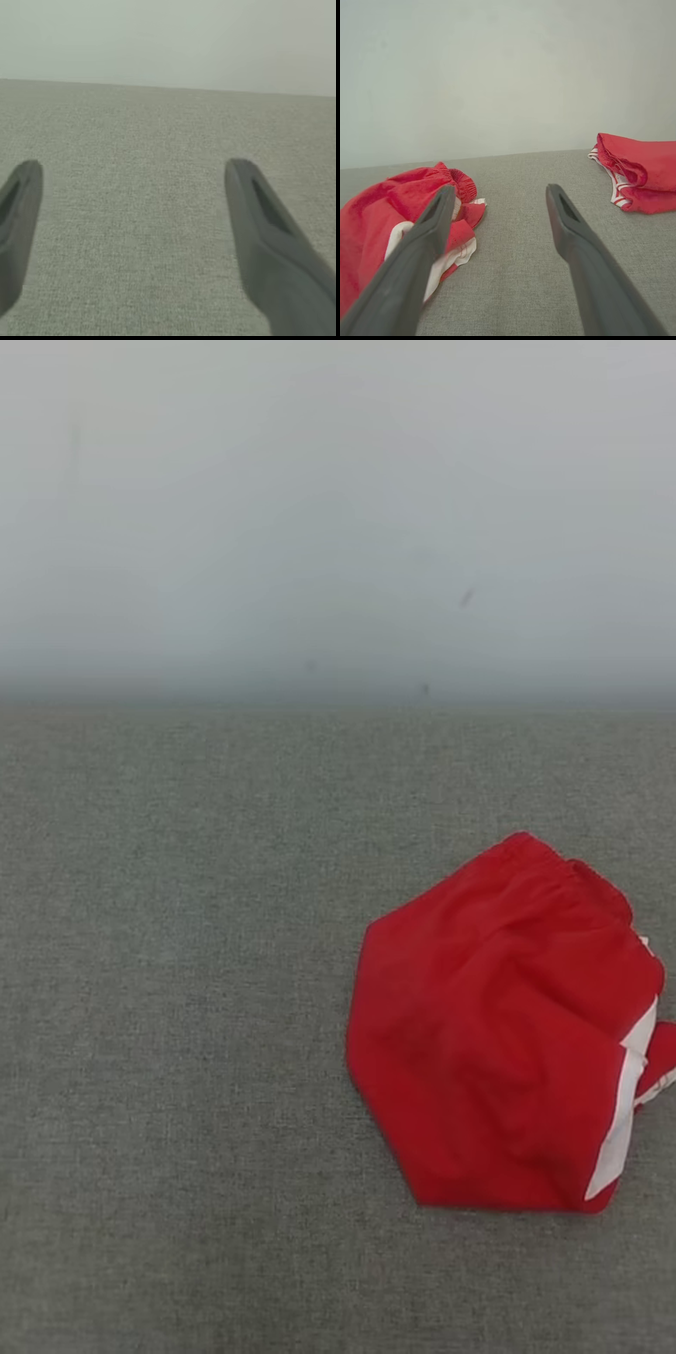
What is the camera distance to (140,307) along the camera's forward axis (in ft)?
0.774

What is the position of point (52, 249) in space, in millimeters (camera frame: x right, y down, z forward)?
(-67, 48, 261)

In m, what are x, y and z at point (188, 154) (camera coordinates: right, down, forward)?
(0.016, -0.010, 0.353)

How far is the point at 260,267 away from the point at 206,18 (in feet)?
1.861

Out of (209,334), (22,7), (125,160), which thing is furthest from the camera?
(22,7)

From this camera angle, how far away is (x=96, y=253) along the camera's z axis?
0.856 ft

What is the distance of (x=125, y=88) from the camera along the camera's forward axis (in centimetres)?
46.8

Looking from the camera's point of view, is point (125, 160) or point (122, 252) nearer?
point (122, 252)

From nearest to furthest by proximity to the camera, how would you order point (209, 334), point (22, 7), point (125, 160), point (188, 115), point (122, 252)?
point (209, 334) < point (122, 252) < point (125, 160) < point (188, 115) < point (22, 7)

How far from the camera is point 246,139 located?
1.251 feet

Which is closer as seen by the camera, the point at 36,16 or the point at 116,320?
the point at 116,320

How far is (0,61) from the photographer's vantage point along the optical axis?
619mm

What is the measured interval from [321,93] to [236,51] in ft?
0.471

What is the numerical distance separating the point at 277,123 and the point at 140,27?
0.278 metres

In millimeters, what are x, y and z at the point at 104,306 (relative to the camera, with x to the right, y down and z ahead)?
(-33, 72, 234)

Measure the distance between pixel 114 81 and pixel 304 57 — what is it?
0.877ft

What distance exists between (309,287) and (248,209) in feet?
0.072

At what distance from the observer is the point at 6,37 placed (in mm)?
602

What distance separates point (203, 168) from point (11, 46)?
401 millimetres

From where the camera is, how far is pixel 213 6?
0.601 metres

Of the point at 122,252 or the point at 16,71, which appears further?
the point at 16,71

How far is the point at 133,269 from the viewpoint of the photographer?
255mm

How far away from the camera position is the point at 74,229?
0.276 metres
